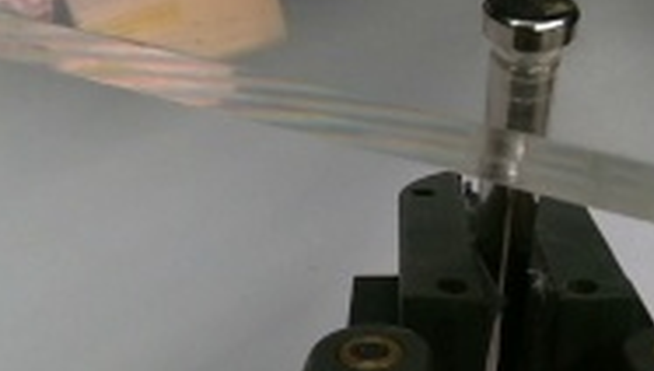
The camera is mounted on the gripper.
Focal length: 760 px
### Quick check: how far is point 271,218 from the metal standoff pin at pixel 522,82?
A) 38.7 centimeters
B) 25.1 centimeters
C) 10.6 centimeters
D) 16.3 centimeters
C

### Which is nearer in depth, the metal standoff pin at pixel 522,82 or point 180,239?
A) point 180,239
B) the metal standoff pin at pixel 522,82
B

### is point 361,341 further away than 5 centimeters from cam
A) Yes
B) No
A

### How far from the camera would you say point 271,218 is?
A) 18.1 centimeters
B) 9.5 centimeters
A

